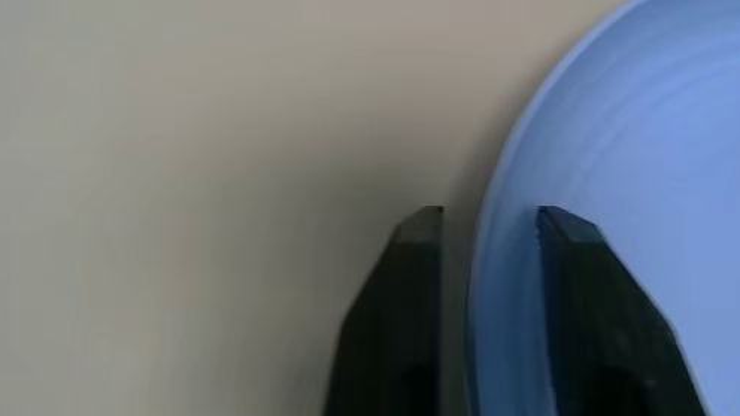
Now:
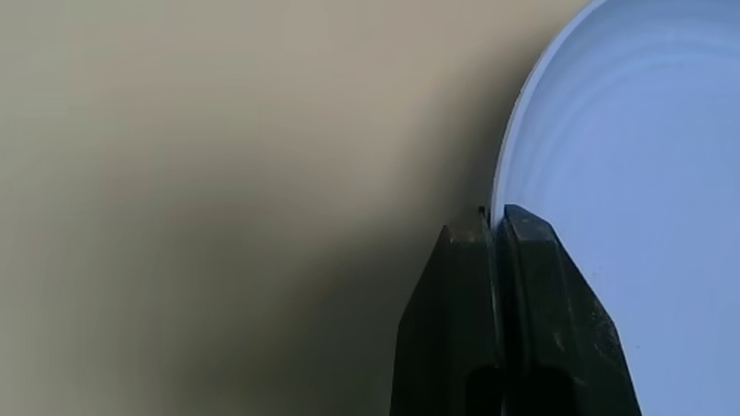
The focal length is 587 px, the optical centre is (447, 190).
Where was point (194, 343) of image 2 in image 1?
[334, 333]
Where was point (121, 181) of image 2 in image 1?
[248, 160]
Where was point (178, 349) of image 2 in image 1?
[318, 340]
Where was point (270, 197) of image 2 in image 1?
[404, 167]
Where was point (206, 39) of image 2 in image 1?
out of view
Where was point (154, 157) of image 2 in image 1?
[279, 132]
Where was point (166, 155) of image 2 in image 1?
[291, 129]
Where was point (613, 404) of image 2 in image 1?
on the gripper
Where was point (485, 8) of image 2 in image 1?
out of view
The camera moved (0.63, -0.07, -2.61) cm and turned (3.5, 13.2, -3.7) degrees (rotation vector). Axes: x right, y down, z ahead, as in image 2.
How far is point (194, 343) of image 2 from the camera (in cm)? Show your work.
Match in image 1: (334, 333)
Lens distortion: small
Without the rotation = (334, 333) rotated by (-3.5, -13.2, 3.7) degrees = (170, 372)
Shift in y = 372 − 343 = 29 px
Pixels from centre = 372 − 190 = 182 px
Depth = (focal length × move down − pixels from centre × move ahead) / shift = (587 × (-0.07) − 182 × (-2.61)) / 29 = (-41.09 − (-475.02)) / 29 = 433.93 / 29 = 15.0 cm
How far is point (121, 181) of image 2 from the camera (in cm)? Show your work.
Match in image 1: (248, 160)
Lens distortion: small
Without the rotation = (248, 160) rotated by (-3.5, -13.2, 3.7) degrees = (83, 176)
Shift in x = 83 − 121 = -38 px
Pixels from centre = 83 − 447 = -364 px
Depth = (focal length × move right − pixels from centre × move ahead) / shift = (587 × 0.63 − (-364) × (-2.61)) / (-38) = (369.81 − 950.04) / (-38) = -580.23 / (-38) = 15.3 cm
